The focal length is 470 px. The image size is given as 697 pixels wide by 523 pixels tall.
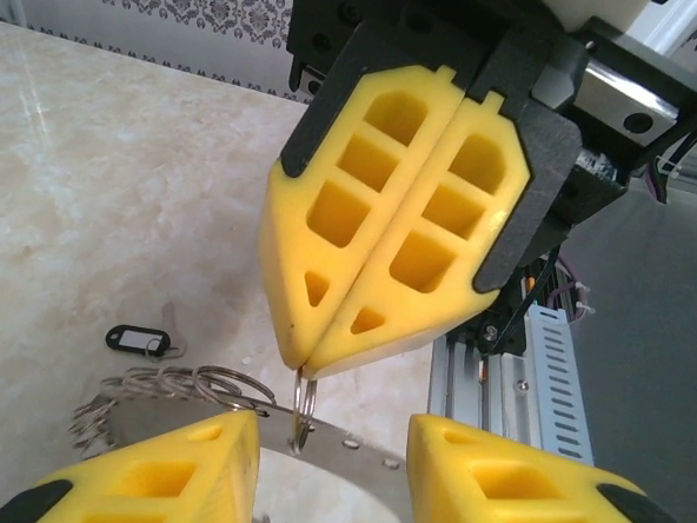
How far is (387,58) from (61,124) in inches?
21.86

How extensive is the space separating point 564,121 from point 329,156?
1.90 inches

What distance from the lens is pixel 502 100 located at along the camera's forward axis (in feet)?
0.31

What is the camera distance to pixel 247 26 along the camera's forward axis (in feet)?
2.20

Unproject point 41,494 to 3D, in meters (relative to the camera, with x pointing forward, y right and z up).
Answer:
(0.060, -0.042, -0.032)

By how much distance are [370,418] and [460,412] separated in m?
0.07

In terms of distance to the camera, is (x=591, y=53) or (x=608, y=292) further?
(x=608, y=292)

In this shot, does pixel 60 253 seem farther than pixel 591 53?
Yes

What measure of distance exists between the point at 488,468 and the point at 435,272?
3.7 centimetres

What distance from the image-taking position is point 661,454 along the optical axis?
37.0cm

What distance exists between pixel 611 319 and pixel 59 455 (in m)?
0.49

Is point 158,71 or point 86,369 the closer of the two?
point 86,369

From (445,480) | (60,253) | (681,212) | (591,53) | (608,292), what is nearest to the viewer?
(445,480)

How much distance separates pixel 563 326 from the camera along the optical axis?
17.58 inches

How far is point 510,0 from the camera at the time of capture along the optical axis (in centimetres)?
10.4

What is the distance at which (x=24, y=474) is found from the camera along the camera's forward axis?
0.883 ft

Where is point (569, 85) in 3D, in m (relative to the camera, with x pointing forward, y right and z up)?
(0.097, 0.045, 0.036)

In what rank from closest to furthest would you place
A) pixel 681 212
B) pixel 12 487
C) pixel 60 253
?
pixel 12 487 < pixel 60 253 < pixel 681 212

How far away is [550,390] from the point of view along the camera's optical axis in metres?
0.39

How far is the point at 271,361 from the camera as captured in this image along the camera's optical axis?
0.36 metres

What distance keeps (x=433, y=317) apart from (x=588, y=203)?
71 mm

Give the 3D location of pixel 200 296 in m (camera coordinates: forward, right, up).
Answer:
(0.388, -0.125, -0.030)

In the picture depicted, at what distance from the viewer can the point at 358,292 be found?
87 mm
